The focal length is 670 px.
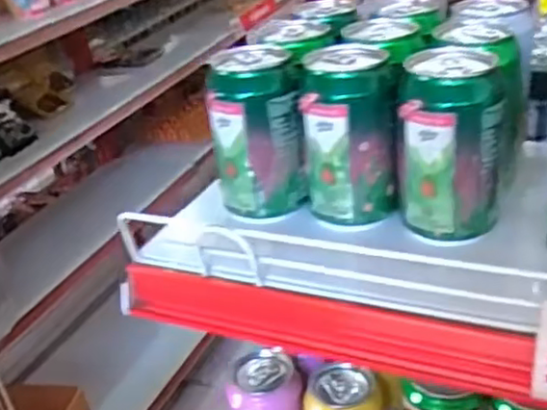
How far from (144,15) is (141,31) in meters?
0.051

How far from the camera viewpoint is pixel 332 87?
421mm

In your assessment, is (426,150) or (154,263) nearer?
(426,150)

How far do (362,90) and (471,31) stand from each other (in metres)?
0.097

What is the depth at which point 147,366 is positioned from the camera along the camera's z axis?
1.709 metres

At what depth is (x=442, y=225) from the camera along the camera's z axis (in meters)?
0.422

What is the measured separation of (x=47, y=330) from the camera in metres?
1.751

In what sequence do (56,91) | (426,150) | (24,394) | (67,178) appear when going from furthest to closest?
(67,178) > (56,91) > (24,394) > (426,150)

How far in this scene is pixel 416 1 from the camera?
540 millimetres

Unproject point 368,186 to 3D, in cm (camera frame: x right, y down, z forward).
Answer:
(6.3, -1.2, 44.3)

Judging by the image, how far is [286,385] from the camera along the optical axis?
568 mm

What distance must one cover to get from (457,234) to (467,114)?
0.076 meters

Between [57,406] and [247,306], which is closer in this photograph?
[247,306]

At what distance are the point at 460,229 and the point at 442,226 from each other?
11mm

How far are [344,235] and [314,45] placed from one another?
138mm

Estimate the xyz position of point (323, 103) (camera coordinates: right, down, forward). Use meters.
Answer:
(0.031, -0.064, 0.423)

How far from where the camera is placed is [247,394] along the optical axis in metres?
0.563

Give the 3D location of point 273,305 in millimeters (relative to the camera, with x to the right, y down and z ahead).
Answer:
(0, 64, 431)

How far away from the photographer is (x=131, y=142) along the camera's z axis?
203.9 centimetres

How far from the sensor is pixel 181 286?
445mm

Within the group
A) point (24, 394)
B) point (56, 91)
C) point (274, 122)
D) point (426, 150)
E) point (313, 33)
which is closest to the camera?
point (426, 150)

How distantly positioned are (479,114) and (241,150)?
15.5 centimetres

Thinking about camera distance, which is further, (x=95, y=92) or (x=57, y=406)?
(x=95, y=92)
